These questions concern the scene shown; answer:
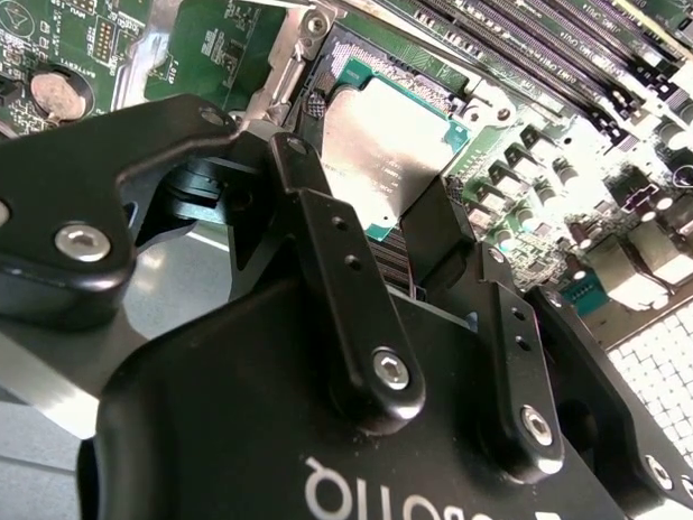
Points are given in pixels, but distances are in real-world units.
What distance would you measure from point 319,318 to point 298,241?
0.069ft

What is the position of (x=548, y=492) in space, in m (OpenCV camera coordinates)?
(0.035, 0.040, 0.076)

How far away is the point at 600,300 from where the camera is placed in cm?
23.7

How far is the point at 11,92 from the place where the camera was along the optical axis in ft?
0.56

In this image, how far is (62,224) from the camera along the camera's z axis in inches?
2.55

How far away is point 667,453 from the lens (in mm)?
95

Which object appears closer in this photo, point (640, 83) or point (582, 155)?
point (640, 83)

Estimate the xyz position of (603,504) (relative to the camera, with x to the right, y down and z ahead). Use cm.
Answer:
(4.7, 4.5, 8.1)

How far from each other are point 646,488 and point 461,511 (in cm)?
4.7

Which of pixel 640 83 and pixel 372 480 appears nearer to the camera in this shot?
pixel 372 480

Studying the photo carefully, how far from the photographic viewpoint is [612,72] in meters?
0.16

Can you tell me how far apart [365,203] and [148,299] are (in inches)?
3.86

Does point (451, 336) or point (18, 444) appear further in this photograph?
point (18, 444)

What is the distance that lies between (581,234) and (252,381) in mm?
196

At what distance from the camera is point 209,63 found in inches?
6.59

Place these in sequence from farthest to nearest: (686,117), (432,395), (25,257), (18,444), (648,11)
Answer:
(686,117)
(648,11)
(18,444)
(432,395)
(25,257)

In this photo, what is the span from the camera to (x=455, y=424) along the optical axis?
0.08 m

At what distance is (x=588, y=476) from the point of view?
0.08 m

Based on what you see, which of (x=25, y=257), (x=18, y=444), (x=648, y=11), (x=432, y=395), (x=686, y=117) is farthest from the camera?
(x=686, y=117)

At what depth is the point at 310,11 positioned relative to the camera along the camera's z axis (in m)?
0.15

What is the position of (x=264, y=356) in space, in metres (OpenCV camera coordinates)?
(-0.013, 0.015, 0.069)

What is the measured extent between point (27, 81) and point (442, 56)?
161mm
